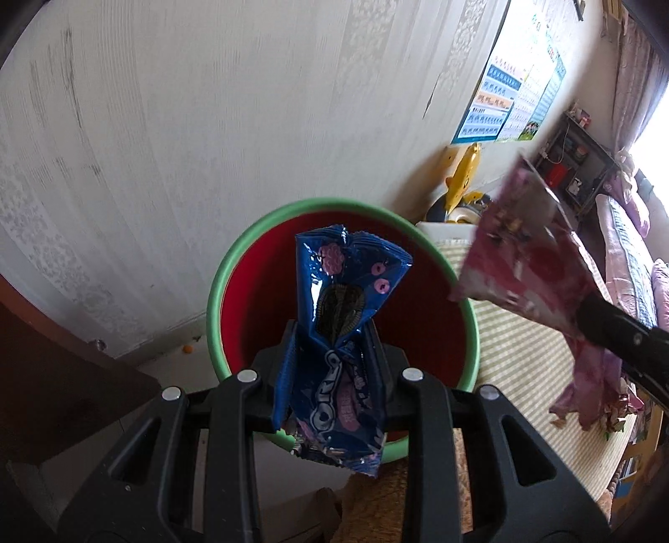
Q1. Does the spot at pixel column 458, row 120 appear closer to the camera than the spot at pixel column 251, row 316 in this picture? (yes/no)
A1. no

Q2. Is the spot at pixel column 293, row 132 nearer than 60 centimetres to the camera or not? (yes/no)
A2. yes

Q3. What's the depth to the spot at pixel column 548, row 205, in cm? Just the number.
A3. 8.4

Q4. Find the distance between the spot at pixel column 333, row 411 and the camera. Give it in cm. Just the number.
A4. 8.8

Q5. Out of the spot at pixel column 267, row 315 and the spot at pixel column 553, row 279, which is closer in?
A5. spot at pixel column 553, row 279

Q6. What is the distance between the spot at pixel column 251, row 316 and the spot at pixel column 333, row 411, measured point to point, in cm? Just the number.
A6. 21.8

